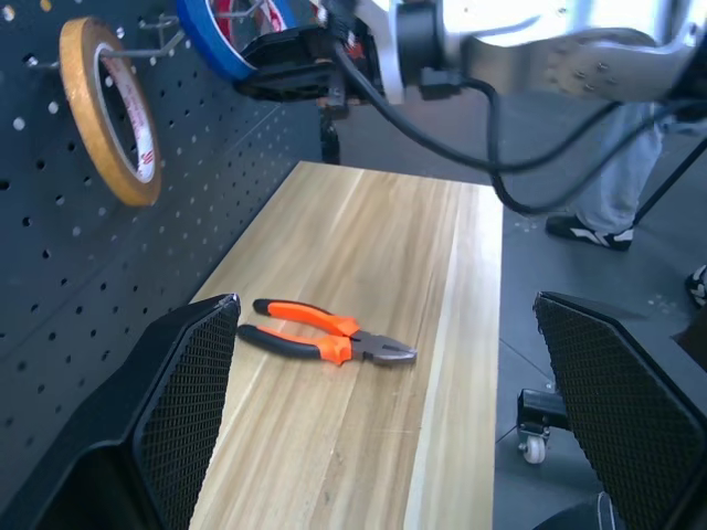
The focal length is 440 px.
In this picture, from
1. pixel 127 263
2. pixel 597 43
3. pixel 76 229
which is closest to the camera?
pixel 597 43

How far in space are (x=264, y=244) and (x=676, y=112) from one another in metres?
0.375

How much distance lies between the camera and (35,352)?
0.856 ft

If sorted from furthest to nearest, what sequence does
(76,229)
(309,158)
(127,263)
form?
(309,158) → (127,263) → (76,229)

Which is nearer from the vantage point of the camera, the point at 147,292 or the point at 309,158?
the point at 147,292

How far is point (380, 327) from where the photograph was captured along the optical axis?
39.1 cm

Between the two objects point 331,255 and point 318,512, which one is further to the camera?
point 331,255

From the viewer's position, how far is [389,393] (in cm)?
33.9

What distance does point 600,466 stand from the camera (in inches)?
3.07

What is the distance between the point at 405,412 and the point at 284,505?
107mm

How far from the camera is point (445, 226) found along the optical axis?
0.507 metres

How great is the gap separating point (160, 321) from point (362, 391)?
277mm

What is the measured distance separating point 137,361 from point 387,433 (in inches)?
10.74

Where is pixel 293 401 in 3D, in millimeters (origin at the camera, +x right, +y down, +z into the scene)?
(-46, 103, 333)

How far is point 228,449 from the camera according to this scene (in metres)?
0.304

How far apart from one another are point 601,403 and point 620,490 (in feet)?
0.047

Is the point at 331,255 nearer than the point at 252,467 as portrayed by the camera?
No

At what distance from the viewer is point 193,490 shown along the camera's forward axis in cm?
7.3

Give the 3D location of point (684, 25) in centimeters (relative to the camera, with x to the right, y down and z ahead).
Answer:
(16.3, -11.9, 21.3)

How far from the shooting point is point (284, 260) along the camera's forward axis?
18.21 inches

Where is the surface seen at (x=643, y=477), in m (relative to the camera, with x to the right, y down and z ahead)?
(0.045, 0.033, 0.067)

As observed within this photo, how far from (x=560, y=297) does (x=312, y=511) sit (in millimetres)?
241

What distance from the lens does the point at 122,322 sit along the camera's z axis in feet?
1.086
